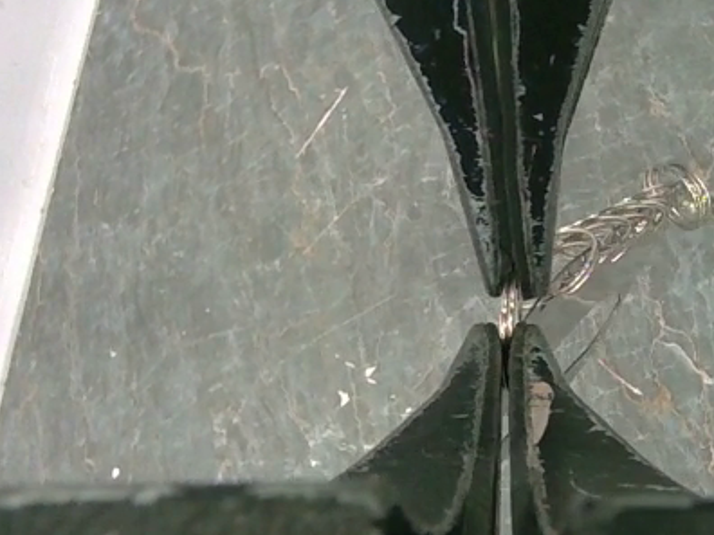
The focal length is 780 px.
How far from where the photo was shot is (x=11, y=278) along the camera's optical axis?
78.8 cm

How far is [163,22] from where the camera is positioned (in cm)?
81.8

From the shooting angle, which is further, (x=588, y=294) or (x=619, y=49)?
(x=619, y=49)

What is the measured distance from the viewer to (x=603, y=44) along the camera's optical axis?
518 millimetres

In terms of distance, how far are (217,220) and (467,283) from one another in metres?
0.25

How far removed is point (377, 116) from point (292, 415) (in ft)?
0.76

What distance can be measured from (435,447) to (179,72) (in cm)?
73.1

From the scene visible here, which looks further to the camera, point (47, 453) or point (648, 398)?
point (47, 453)

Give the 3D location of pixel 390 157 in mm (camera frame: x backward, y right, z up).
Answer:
(-589, 27, 82)

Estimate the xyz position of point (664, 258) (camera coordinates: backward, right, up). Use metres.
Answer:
(-0.441, 0.183, 0.005)

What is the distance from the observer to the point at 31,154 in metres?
0.83

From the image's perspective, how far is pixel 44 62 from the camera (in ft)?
2.86

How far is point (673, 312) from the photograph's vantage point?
0.43m

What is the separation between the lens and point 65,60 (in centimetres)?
87.8

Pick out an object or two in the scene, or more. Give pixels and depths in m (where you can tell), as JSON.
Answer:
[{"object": "table", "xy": [246, 262], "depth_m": 0.634}, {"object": "keyring", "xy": [603, 229]}]

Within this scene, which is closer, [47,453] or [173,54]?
[47,453]

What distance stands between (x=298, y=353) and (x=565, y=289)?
202 mm

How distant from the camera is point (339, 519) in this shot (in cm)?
3.5
